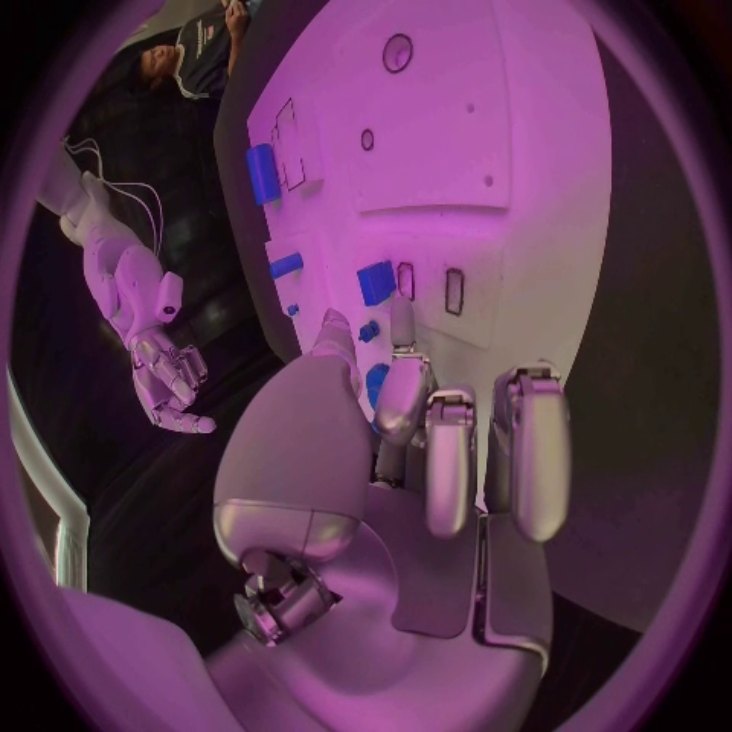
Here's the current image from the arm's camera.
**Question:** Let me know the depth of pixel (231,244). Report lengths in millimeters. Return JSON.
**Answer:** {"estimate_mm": 917}

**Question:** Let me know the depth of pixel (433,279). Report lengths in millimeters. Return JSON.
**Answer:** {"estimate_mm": 130}

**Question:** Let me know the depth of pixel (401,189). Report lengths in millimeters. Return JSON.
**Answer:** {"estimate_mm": 113}

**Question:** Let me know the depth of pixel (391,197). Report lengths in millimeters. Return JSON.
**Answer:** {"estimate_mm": 121}

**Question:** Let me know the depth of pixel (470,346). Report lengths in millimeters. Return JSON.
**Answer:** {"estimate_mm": 137}

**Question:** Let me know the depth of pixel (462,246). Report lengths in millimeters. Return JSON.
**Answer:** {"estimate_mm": 107}

